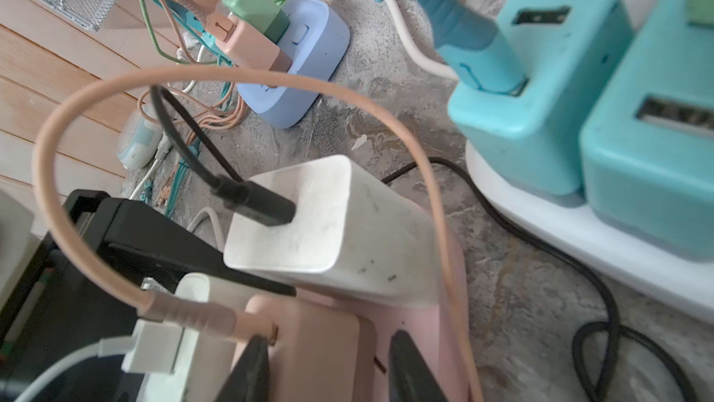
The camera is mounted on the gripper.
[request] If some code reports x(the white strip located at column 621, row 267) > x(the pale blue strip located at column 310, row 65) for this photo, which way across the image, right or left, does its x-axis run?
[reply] right
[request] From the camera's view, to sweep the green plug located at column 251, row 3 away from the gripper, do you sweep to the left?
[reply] yes
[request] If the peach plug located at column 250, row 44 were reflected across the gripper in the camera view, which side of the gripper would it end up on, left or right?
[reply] right
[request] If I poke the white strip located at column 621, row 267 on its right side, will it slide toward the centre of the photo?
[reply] yes
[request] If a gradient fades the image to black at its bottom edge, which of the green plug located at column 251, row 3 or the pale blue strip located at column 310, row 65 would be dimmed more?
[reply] the pale blue strip
